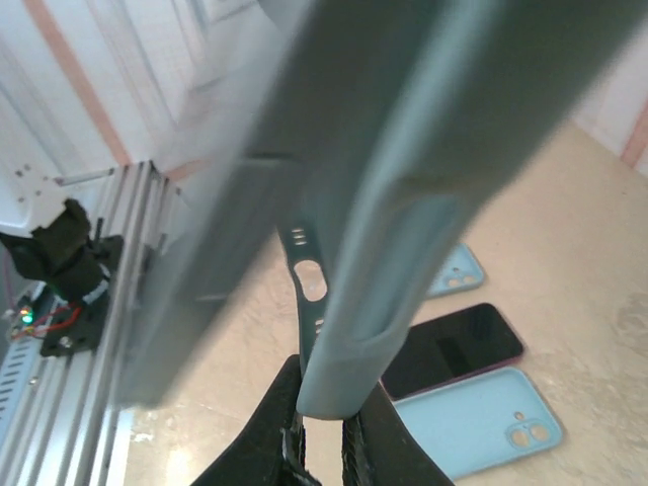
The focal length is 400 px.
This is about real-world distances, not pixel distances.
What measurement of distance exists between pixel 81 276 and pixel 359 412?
545 millimetres

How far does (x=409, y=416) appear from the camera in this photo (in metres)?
0.371

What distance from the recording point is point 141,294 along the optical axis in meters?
0.538

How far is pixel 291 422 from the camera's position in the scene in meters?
0.072

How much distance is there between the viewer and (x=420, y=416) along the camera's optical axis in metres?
0.370

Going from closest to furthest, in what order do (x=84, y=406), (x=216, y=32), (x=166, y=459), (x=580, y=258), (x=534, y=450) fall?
(x=534, y=450)
(x=166, y=459)
(x=84, y=406)
(x=580, y=258)
(x=216, y=32)

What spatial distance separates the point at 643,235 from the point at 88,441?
2.204 ft

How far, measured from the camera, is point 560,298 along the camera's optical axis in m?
0.440

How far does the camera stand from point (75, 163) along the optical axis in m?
0.758

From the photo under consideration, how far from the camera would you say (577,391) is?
370mm

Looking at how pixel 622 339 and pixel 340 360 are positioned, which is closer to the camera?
pixel 340 360

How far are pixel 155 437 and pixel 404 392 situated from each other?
0.823 feet

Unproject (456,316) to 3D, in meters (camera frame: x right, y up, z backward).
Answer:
(0.147, -0.083, -0.435)

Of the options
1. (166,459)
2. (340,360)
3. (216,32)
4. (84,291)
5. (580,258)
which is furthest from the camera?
(216,32)

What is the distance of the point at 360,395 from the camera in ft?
0.251

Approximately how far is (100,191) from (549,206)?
0.737 meters

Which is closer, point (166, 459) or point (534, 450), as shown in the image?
point (534, 450)

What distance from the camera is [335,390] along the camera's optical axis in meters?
0.076

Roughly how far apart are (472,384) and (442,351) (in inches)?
1.60

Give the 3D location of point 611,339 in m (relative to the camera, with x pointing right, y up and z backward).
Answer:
(0.292, -0.100, -0.399)

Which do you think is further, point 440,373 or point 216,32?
point 216,32

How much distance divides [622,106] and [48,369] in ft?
2.752

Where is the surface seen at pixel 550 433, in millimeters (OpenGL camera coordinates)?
(199, -168, -344)
